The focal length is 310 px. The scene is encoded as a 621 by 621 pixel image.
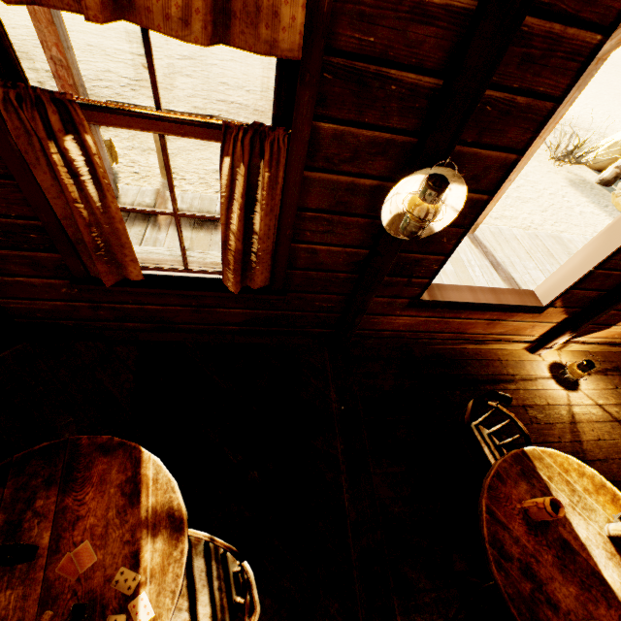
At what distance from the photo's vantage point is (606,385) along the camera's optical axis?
346 centimetres

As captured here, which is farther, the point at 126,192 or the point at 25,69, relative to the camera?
the point at 25,69

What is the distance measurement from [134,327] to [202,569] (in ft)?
6.09

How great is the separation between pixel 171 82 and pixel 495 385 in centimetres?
883

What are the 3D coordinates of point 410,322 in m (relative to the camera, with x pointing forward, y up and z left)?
(2.95, -0.12, -0.96)

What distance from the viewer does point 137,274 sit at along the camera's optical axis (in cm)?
214

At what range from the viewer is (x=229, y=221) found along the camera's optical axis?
1896mm

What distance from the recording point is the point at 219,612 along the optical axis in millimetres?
1512

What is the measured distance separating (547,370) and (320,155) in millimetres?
3482

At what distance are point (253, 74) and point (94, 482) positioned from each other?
10.1m

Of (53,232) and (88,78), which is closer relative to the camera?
(53,232)

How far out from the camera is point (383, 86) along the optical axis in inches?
54.2

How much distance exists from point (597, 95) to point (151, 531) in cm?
2311

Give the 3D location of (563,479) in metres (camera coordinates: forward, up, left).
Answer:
(1.88, -1.02, -1.53)

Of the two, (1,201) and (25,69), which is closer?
(1,201)

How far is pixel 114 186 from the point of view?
3789 millimetres

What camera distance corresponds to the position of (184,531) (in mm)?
1408

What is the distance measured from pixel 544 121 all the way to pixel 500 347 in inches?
100

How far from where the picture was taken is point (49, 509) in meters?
1.37

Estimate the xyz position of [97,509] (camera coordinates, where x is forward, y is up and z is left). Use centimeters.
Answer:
(140, -90, 96)

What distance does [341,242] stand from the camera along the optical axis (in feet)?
6.82

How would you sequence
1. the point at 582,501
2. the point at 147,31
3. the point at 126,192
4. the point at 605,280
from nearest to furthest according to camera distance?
the point at 147,31 → the point at 582,501 → the point at 605,280 → the point at 126,192

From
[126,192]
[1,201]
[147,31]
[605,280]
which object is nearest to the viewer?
[147,31]
